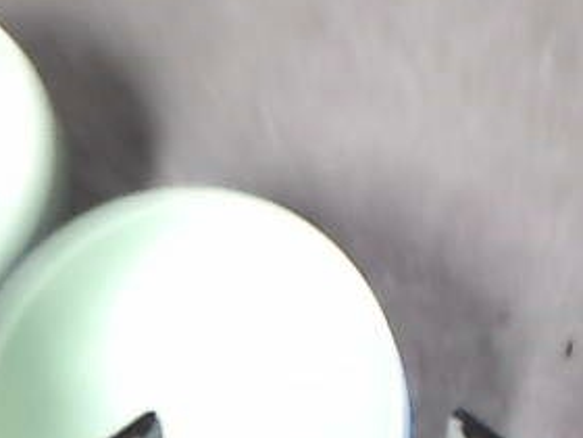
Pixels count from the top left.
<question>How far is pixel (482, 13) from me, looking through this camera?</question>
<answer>approximately 0.37 m</answer>
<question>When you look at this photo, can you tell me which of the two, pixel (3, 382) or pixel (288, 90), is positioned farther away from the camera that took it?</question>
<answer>pixel (288, 90)</answer>
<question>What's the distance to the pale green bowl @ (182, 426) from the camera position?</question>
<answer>approximately 0.33 m</answer>
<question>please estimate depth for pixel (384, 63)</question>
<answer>approximately 0.37 m</answer>
